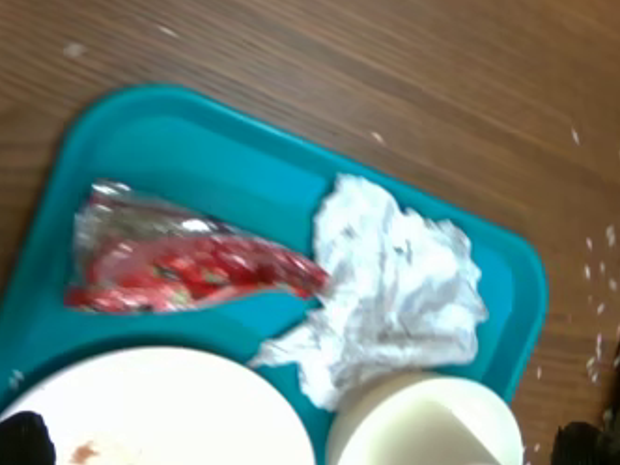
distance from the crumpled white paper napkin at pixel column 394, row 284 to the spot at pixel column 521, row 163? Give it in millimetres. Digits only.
118
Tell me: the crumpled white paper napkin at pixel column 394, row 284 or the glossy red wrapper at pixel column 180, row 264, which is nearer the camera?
glossy red wrapper
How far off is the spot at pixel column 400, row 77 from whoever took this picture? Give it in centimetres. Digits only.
35.1
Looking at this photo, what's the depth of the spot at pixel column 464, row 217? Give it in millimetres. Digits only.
358
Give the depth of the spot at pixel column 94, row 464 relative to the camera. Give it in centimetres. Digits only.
31.8
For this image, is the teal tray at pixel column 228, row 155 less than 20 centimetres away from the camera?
No.
